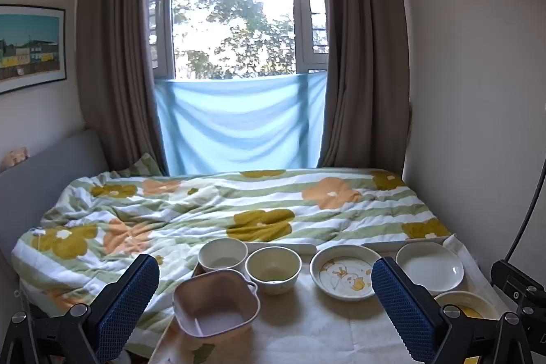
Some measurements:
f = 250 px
Query: How much distance separates the camera from the plain white plate?
Result: 49.5cm
Query: Is a flowered quilt visible?
Result: yes
